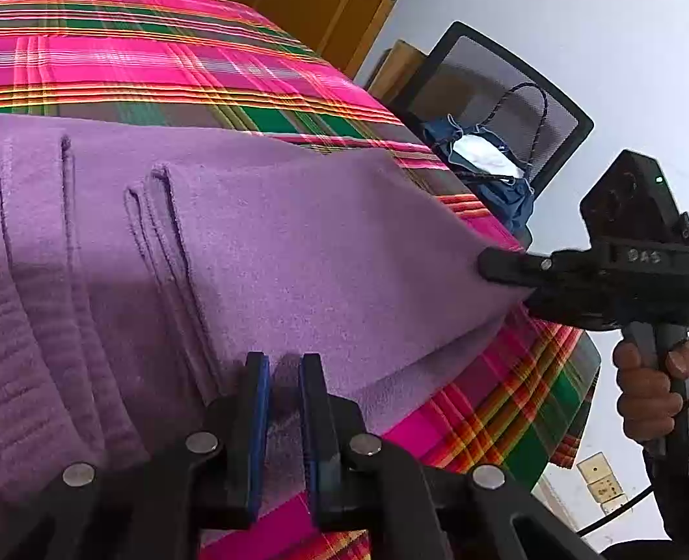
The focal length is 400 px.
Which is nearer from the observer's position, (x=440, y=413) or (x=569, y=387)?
(x=440, y=413)

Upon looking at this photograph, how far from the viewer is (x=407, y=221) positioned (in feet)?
0.726

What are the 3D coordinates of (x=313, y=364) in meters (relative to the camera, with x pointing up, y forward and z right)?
(-0.025, 0.115, -0.009)

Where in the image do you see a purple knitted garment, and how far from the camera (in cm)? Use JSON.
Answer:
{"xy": [30, 273], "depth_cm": 9.0}

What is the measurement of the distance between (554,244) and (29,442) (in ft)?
3.421

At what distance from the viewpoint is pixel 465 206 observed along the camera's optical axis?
0.352 metres

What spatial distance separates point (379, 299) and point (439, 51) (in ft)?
3.041

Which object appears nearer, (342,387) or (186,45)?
(342,387)

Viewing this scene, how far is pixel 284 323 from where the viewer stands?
14.0 centimetres

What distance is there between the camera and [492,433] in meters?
0.178

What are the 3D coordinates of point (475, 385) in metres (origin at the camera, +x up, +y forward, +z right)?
(-0.054, 0.194, 0.069)

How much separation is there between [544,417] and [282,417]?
0.560ft

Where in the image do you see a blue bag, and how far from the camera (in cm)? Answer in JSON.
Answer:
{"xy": [477, 168], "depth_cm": 75.8}

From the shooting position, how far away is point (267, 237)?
16.0cm

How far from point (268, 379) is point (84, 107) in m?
0.203

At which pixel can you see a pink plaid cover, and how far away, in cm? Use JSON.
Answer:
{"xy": [95, 58], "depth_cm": 22.9}

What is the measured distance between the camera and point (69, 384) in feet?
0.276

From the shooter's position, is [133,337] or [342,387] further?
[342,387]

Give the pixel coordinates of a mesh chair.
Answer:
(503,116)

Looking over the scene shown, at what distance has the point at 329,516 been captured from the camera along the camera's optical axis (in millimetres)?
66

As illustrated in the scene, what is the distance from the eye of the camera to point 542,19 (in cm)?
77.8
